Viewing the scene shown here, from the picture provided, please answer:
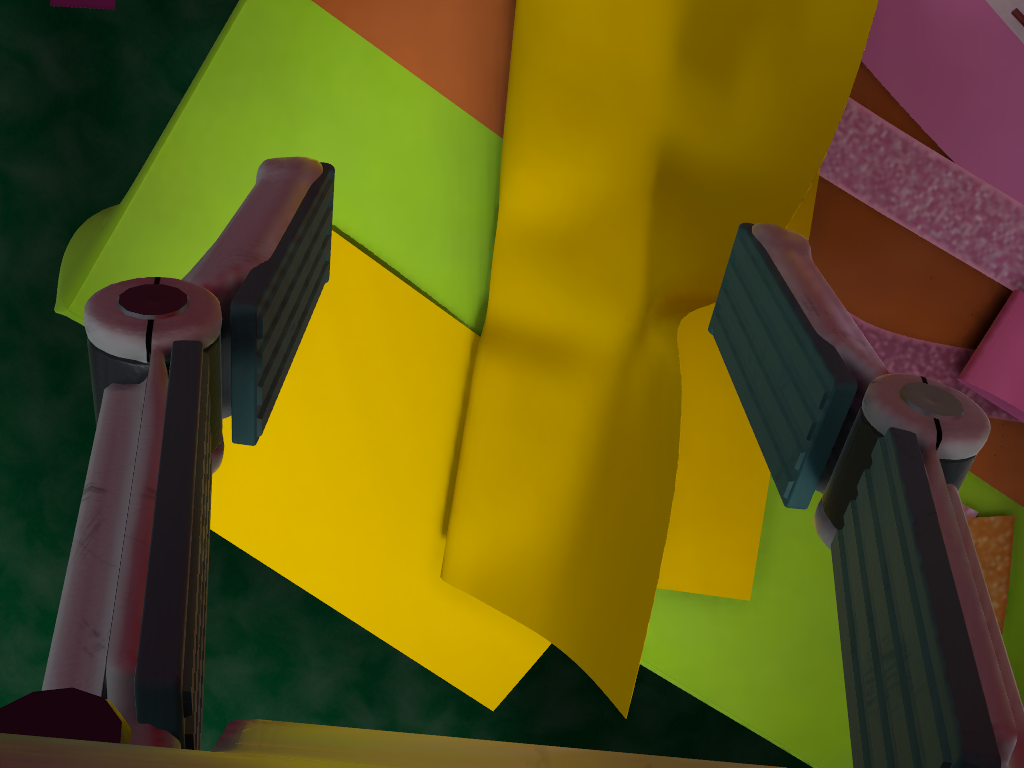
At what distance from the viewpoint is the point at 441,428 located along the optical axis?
0.992 ft

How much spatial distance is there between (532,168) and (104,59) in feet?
1.795

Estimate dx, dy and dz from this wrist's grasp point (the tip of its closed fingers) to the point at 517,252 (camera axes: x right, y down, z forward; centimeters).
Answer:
(-0.2, -2.1, 10.4)

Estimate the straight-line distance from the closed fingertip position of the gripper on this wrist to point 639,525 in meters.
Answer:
0.091

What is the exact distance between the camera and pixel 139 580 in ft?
0.276

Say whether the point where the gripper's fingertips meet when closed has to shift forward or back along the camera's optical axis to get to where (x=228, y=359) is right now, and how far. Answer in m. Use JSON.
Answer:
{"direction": "back", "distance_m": 0.032}

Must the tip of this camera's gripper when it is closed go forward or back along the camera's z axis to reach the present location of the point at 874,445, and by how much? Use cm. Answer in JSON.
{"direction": "back", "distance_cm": 4.1}

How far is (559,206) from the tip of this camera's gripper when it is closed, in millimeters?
104

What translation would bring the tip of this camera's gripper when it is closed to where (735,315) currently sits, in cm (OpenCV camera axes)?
(3.8, 0.5, 0.6)

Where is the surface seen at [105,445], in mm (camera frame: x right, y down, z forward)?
(-47, 7, 108)

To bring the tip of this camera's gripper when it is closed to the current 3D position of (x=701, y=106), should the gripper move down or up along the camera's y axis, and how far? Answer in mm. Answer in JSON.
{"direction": "up", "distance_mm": 55}

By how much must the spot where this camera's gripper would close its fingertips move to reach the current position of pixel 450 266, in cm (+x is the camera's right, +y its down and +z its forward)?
(-2.3, -1.9, 12.1)

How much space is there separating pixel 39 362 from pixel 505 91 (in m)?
0.587

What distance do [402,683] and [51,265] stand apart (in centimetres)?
44.1

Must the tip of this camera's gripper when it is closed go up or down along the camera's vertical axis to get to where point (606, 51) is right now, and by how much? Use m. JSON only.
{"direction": "up", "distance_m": 0.072}

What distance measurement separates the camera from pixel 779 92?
0.229 metres

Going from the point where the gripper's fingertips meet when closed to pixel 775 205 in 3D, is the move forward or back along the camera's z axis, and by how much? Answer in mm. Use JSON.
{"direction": "forward", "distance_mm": 54}

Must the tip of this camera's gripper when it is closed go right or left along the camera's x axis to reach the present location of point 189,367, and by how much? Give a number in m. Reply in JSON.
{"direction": "left", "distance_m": 0.043}

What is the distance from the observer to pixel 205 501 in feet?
0.352

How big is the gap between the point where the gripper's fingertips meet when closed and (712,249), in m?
0.085
